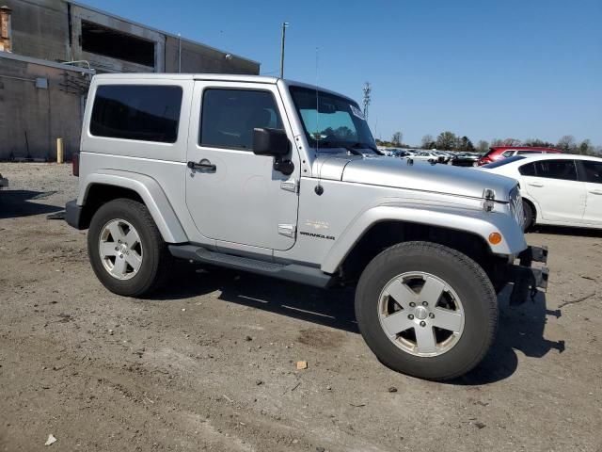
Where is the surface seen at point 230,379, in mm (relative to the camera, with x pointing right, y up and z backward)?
(-480, -1054, -3285)

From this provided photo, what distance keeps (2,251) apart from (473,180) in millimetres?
5743

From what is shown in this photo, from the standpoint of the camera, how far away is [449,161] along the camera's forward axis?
566 centimetres

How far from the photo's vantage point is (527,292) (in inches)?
140

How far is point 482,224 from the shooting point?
3150 mm

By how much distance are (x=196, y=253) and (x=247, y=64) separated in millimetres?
42447

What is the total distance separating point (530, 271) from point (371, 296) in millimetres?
1157

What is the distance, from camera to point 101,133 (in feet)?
15.9

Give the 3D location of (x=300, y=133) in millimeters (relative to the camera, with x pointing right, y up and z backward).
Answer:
(-4, 738, -3820)

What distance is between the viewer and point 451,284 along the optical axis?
3.25m

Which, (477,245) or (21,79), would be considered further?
(21,79)

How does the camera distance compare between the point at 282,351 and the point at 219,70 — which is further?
the point at 219,70

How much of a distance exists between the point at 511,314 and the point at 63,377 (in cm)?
406

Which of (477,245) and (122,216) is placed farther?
(122,216)

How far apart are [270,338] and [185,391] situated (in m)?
1.03

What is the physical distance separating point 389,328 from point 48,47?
1151 inches

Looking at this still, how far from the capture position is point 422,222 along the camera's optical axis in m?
3.32

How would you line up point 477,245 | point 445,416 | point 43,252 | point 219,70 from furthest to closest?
point 219,70 > point 43,252 > point 477,245 > point 445,416

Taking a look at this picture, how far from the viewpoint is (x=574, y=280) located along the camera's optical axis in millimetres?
6340

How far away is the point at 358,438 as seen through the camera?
2.72 m

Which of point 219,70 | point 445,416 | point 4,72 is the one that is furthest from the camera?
point 219,70

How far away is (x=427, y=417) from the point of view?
297cm

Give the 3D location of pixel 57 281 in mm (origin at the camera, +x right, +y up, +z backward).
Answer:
(-2593, -587, -5113)
